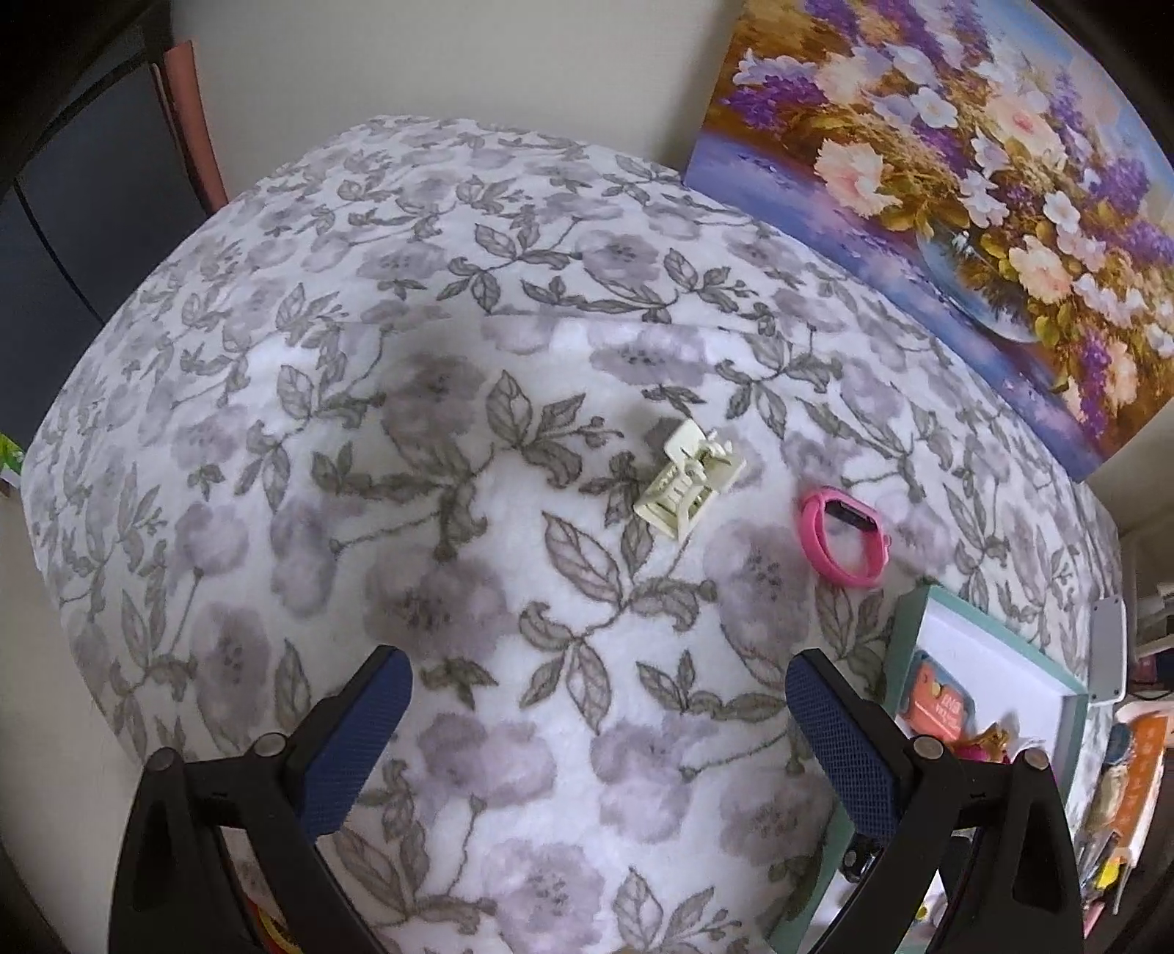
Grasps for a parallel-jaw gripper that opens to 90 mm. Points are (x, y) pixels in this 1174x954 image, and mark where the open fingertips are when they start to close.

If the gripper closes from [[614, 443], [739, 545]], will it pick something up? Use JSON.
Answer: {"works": true}

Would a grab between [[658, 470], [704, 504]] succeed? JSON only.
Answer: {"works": false, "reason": "too_narrow"}

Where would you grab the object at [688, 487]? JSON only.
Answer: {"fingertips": [[634, 456], [728, 520]]}

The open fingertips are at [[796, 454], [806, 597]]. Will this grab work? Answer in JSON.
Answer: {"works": false, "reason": "slips"}

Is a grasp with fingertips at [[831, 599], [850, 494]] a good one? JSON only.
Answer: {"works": true}

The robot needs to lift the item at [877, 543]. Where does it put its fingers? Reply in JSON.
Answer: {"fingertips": [[819, 613], [841, 476]]}

